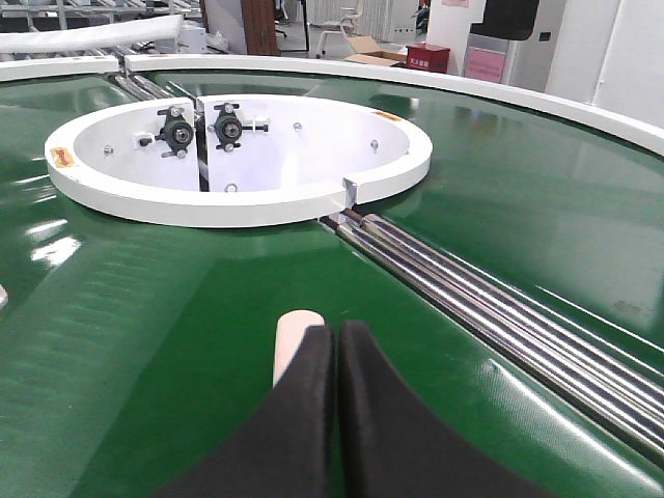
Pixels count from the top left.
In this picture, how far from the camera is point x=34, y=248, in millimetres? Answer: 591
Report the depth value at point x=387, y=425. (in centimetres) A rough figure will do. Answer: 8
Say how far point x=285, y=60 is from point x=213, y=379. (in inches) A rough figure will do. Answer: 56
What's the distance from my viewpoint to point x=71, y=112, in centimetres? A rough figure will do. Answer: 109
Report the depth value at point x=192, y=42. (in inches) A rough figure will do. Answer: 77
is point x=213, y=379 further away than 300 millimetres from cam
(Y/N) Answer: Y
